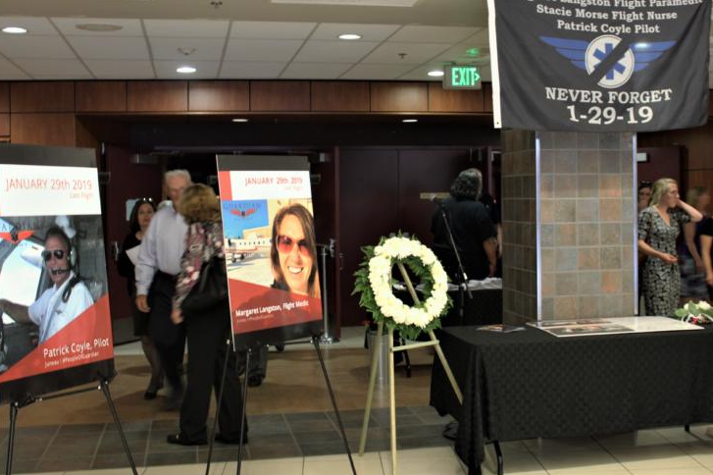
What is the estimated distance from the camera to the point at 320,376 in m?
7.47

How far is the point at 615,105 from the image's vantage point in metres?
5.17

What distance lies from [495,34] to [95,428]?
357cm

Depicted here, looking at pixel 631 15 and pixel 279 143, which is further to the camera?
pixel 279 143

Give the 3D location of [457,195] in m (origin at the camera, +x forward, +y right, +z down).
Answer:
(7.28, 0.83, -0.34)

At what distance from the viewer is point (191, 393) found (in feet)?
17.2

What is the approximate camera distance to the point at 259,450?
5.25m

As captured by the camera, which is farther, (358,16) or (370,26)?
(370,26)

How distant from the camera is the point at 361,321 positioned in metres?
10.5

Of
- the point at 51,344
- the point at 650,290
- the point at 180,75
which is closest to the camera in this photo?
the point at 51,344

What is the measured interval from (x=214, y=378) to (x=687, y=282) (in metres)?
4.14

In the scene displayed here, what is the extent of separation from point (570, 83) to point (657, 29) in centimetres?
66

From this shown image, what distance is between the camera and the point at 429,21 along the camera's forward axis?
5777 mm

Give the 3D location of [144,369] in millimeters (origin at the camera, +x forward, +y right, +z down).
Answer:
(7896, -1879, 1171)

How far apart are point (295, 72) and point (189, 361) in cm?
423

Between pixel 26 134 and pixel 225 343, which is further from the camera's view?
pixel 26 134

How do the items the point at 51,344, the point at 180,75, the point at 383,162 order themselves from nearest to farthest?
1. the point at 51,344
2. the point at 180,75
3. the point at 383,162

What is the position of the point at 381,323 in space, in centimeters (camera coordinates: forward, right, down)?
(463, 13, 45)

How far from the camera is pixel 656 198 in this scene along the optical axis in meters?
6.37

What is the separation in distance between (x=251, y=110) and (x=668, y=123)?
197 inches

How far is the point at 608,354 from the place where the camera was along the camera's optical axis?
4732mm

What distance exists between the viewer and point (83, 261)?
3.97 meters

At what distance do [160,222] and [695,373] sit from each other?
3332 mm
